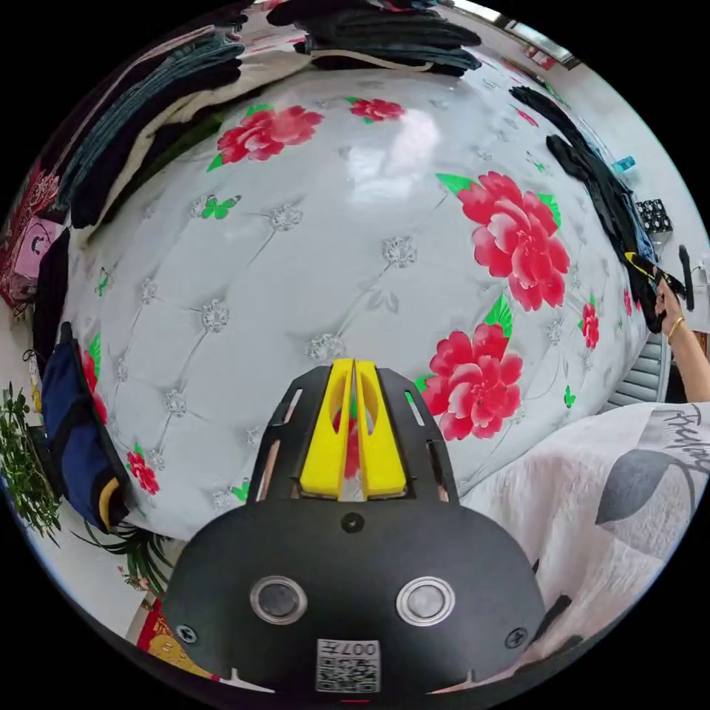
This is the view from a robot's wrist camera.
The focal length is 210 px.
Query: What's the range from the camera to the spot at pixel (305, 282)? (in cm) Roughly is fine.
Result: approximately 20 centimetres
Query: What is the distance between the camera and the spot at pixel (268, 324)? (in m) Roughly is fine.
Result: approximately 0.20 metres
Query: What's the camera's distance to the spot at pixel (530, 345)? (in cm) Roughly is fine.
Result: approximately 22 centimetres
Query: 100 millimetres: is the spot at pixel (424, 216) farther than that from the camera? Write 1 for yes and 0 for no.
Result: 1
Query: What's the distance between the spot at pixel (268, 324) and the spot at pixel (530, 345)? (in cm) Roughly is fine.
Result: approximately 32 centimetres
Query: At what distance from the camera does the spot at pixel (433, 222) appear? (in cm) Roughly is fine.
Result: approximately 20 centimetres
